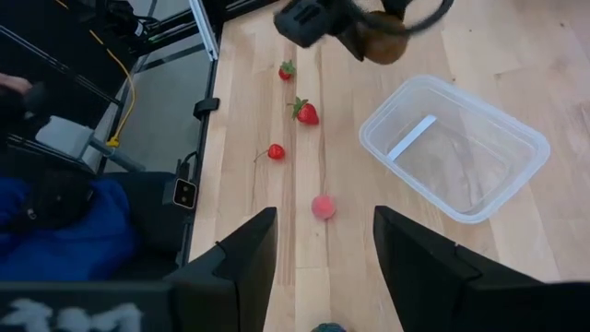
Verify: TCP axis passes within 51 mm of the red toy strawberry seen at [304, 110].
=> yes
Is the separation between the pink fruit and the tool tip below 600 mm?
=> yes
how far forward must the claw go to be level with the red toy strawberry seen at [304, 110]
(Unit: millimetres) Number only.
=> 362
